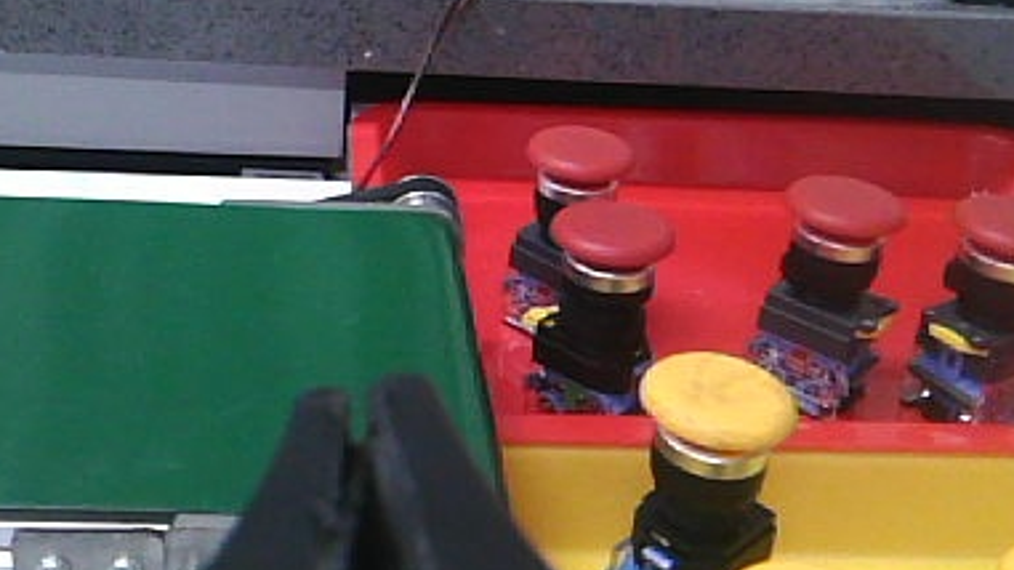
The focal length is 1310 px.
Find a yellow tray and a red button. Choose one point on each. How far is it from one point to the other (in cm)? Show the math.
Yellow tray: pixel (919, 526), depth ≈ 38.8 cm
Red button: pixel (605, 233), depth ≈ 40.4 cm
Gap across the image ≈ 12.2 cm
Depth gap = 40.4 - 38.8 = 1.6 cm
Straight-line distance = √(gap across the image² + depth gap²) = √(12.2² + 1.6²) = 12.3 cm
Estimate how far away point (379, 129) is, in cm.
58.3
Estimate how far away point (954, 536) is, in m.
0.388
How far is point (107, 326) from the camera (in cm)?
35.9
